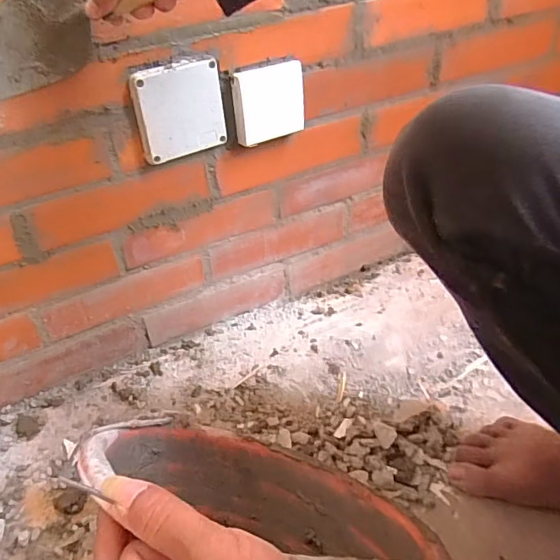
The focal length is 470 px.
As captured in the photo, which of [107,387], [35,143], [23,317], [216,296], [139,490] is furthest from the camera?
[216,296]

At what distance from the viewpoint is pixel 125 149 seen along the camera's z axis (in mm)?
527

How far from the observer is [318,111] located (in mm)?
645

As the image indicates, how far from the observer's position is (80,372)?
0.657 metres

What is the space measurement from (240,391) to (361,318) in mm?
227

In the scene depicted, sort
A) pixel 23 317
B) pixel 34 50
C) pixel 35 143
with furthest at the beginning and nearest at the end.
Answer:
pixel 23 317
pixel 35 143
pixel 34 50

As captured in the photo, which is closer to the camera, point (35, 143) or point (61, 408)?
point (35, 143)

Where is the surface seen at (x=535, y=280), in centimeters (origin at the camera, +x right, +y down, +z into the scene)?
(16.5, -0.1, 33.9)

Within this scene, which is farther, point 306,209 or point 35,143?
point 306,209

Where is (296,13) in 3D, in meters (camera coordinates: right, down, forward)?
(0.018, -0.326, 0.574)

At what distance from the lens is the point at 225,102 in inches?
22.01

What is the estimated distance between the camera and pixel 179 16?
48.2 cm

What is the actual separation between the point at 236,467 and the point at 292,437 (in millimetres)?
120

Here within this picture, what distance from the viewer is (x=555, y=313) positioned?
0.351 meters

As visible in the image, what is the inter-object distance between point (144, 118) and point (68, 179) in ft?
0.366

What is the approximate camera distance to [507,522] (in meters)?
0.498

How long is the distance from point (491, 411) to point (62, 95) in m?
0.604

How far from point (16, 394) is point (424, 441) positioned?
20.51 inches

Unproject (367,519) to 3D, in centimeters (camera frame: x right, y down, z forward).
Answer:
(6.8, 19.2, 40.7)

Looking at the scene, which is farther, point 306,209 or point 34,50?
point 306,209

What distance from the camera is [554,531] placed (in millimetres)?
494

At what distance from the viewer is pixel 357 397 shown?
0.615 m

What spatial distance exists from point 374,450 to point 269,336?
0.235 meters
